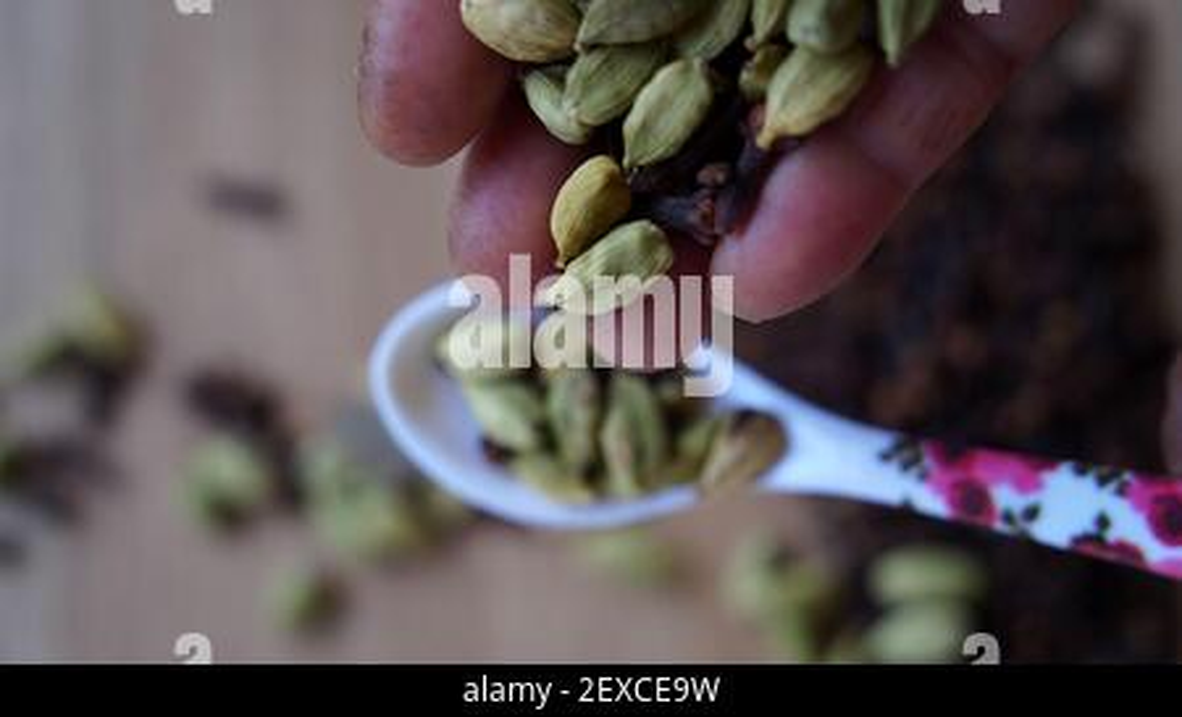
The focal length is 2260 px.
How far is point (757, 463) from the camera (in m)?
0.285
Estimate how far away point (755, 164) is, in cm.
24.6
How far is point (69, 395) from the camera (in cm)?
34.3
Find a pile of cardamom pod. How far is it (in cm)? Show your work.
Pixel: (600, 424)
Endpoints: (439, 363), (765, 468)
Apparent span = √((765 - 439)² + (468 - 363)²) = 342 px
Real span ≈ 4.4 cm
Distance = focal length · real span / apparent span = 2260 · 4.4 / 342 = 29.1 cm
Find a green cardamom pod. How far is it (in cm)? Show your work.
Pixel: (613, 271)
Endpoints: (550, 305), (668, 240)
Apparent span = √((668 - 550)² + (305 - 240)²) = 135 px
Real span ≈ 1.5 cm
Distance = focal length · real span / apparent span = 2260 · 1.5 / 135 = 25.1 cm
